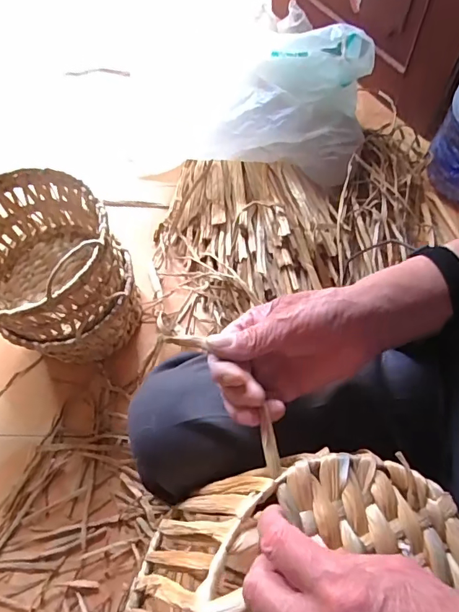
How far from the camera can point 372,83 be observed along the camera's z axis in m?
1.080

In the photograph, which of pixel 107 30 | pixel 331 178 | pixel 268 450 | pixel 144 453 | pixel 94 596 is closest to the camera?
pixel 268 450

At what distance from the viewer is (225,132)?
899 mm

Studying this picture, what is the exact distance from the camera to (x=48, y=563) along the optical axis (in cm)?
77.7

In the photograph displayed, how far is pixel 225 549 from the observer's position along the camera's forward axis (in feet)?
0.922

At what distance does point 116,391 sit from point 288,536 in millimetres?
681

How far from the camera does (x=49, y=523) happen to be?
80.0cm

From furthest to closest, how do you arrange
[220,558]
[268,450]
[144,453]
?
[144,453], [268,450], [220,558]

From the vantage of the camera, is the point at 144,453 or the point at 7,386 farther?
the point at 7,386

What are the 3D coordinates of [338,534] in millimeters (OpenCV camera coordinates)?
(75, 157, 303)

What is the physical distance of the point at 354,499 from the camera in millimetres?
319

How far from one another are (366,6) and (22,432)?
3.929 ft

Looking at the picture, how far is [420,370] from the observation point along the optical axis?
0.406m

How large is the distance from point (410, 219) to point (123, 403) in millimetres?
720

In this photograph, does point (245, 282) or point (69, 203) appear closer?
point (69, 203)

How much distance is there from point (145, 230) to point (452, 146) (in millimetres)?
710

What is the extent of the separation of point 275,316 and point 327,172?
2.377 feet

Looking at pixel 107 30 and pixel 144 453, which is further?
pixel 107 30

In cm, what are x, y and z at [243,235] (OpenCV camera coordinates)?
(3.2, -15.1, 93.7)

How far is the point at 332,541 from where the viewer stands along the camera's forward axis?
0.300 meters

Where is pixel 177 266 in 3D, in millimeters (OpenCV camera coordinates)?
(-114, -89, 989)

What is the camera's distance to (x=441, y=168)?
102.1cm

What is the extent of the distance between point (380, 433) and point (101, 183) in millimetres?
1495
